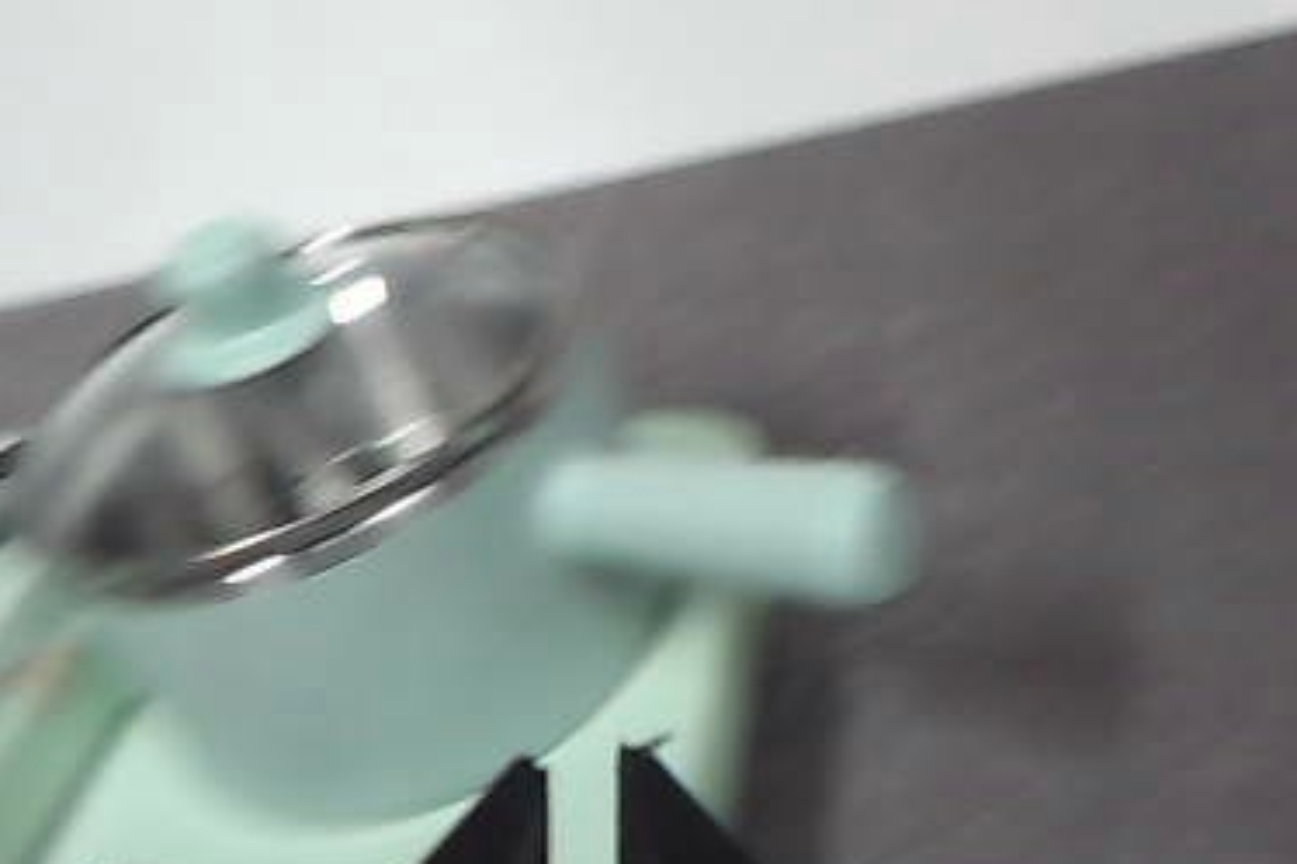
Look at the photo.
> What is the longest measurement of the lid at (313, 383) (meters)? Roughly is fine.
~0.14 meters.
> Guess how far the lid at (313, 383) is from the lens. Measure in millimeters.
~396 millimeters.
